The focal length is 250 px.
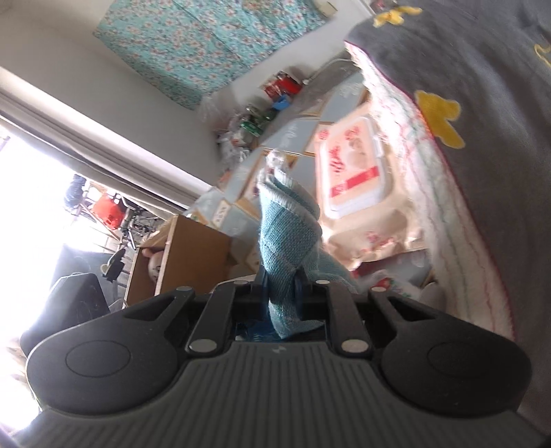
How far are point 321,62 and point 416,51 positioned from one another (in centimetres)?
167.4

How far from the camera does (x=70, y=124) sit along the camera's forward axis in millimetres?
1299

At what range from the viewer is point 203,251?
0.460 m

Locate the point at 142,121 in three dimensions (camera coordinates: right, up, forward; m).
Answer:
(-0.993, 0.653, 1.620)

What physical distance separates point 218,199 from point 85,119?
1443 mm

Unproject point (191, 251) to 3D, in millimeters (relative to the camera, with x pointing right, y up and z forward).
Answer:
(-157, -72, 444)

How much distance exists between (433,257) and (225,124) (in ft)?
7.002

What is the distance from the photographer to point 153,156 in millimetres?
1632

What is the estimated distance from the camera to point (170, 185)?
1.863 metres

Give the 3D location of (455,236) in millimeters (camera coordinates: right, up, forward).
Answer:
(124, -18, 149)

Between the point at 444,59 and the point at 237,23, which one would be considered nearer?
the point at 444,59

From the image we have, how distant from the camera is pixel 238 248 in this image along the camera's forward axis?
18.84 inches

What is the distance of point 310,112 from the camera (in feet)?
1.585

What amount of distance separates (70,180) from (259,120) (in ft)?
6.802

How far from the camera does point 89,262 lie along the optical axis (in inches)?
87.15

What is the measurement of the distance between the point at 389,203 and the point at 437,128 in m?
0.080

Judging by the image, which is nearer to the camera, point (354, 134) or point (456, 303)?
point (456, 303)

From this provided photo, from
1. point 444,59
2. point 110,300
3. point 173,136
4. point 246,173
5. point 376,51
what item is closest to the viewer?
point 444,59

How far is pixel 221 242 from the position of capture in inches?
19.49

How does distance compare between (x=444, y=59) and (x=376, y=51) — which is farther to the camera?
(x=376, y=51)

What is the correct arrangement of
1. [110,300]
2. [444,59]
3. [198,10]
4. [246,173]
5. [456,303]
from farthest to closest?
[110,300], [198,10], [246,173], [444,59], [456,303]

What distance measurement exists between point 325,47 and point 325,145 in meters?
1.635

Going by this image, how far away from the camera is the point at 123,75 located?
1.573 m
